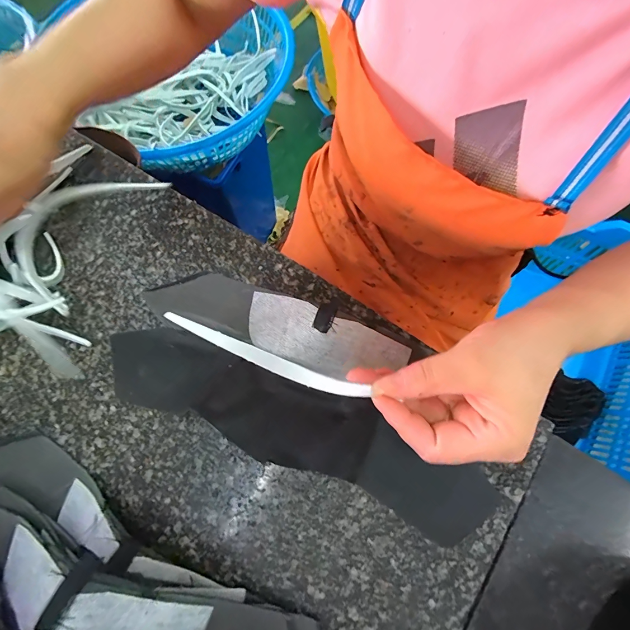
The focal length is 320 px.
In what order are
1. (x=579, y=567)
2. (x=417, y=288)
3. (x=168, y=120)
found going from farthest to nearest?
1. (x=168, y=120)
2. (x=417, y=288)
3. (x=579, y=567)

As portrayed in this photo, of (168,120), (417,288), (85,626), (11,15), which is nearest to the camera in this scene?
(85,626)

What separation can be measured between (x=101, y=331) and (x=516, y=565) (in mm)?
391

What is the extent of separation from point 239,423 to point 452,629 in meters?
0.21

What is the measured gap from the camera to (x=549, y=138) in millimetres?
188

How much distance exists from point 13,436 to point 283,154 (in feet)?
4.15

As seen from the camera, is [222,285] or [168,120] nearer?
[222,285]

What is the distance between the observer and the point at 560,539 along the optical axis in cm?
24.2

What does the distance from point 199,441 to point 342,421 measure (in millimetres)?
119

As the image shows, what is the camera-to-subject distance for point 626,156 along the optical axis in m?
0.17

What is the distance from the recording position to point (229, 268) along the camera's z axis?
31.3cm

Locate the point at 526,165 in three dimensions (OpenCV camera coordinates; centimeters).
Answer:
(13.4, -9.5, 20.2)

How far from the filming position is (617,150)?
172 mm

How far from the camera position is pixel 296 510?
248mm

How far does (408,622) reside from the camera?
22.5 centimetres

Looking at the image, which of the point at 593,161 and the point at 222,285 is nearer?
the point at 593,161

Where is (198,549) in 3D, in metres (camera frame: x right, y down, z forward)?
(-0.088, 0.177, 0.240)

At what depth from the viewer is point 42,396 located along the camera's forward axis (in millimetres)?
276

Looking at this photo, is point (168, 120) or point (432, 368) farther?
point (168, 120)

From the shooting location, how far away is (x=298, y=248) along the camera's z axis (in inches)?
17.61

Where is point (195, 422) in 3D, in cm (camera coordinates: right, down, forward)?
(-10.1, 9.1, 26.8)

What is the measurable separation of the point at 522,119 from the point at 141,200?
34.1cm

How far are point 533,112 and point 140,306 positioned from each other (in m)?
0.33
